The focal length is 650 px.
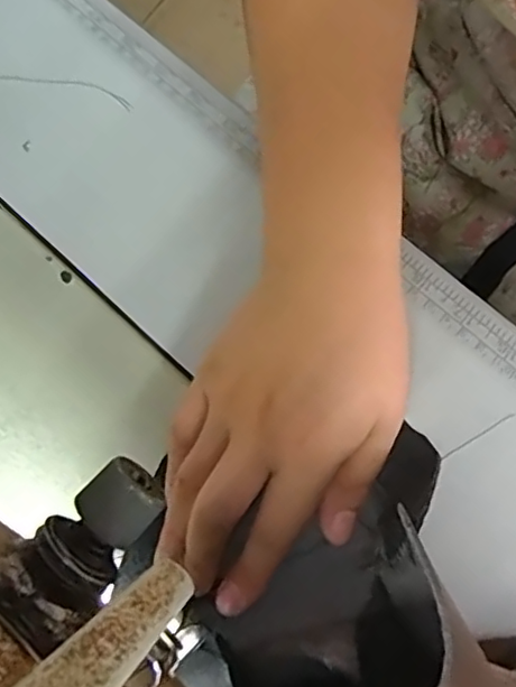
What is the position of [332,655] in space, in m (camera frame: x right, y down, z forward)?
(0.028, 0.116, 0.253)

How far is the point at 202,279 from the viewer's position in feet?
1.033

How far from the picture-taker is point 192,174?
323 millimetres

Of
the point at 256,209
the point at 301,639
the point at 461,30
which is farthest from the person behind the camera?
the point at 461,30

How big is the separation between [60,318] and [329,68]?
17.1cm

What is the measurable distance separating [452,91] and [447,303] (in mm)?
190

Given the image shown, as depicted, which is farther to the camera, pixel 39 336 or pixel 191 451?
pixel 39 336

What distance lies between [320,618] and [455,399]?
0.111 m

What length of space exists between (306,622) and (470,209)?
30.3 centimetres

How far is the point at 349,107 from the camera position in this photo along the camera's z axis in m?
0.269

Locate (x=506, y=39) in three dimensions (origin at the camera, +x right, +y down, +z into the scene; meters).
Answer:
(0.130, -0.159, 0.326)

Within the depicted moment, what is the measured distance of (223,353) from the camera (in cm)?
27.9

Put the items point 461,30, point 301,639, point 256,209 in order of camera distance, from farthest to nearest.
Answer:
point 461,30
point 256,209
point 301,639

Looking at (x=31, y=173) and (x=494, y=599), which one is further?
(x=31, y=173)

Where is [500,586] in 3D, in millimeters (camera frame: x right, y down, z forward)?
(104, 103, 284)

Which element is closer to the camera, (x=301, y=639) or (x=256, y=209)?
(x=301, y=639)

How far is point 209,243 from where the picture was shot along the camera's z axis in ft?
1.035

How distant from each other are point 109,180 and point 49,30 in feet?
0.301

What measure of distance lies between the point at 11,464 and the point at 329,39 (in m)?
0.240

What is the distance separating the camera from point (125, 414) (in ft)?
1.019

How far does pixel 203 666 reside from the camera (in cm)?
28.7

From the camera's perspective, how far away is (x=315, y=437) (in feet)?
0.848

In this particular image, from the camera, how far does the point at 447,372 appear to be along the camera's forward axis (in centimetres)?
30.1
